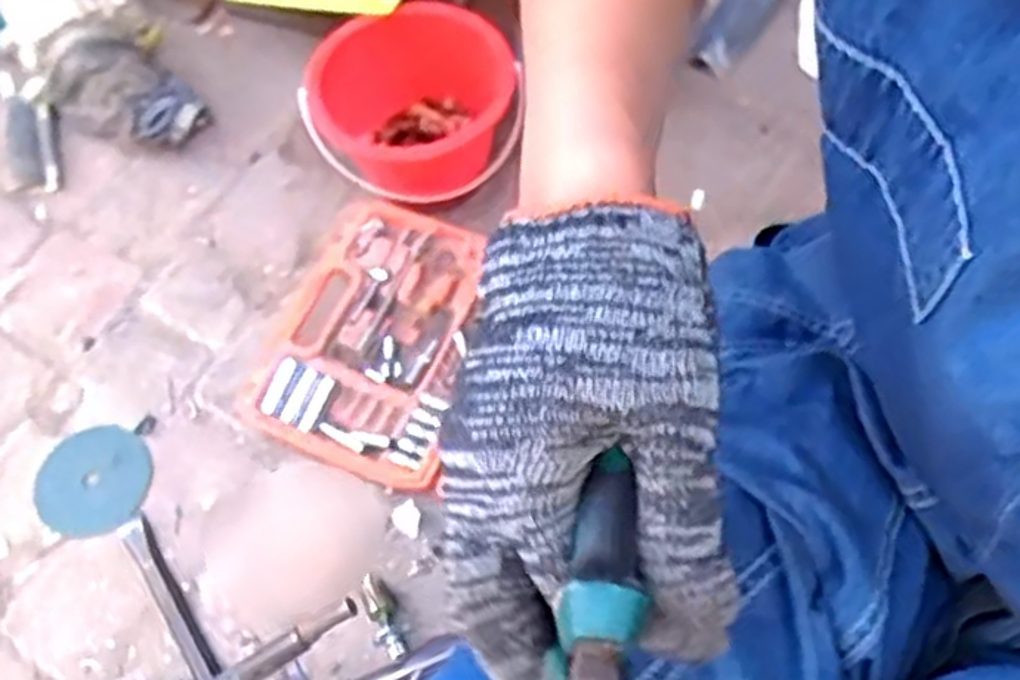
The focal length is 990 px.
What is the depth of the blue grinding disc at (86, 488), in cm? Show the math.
Edges: (34, 481), (152, 480)
Real size ≈ 10.3 cm
Size in pixels = √((152 - 34)² + (481 - 480)²) = 118 px
Distance = focal length · real size / size in pixels = 990 · 10.3 / 118 = 86.4 cm
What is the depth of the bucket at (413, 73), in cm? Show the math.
Edges: (298, 101), (519, 101)
Real size ≈ 21.0 cm
Size in pixels = 519 - 298 = 221 px
Distance = focal length · real size / size in pixels = 990 · 21.0 / 221 = 94.1 cm
